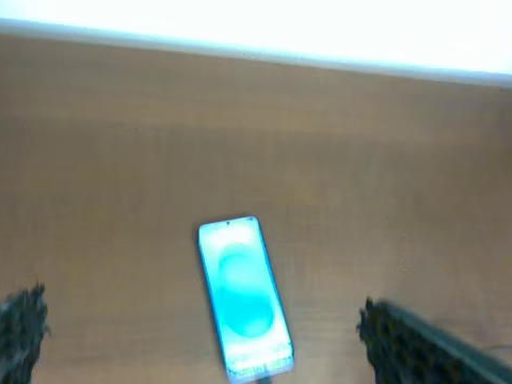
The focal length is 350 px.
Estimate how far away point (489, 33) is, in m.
0.513
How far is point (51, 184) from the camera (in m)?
0.392
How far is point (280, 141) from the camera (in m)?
0.468
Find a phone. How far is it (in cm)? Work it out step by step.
Location: (257, 350)
Edges: (212, 306), (276, 290)
Apparent span = sqrt((276 - 212)^2 + (306 - 290)^2) = 66 px
True span ≈ 7.3 cm
Depth = focal length * true span / apparent span = 350 * 7.3 / 66 = 38.7 cm
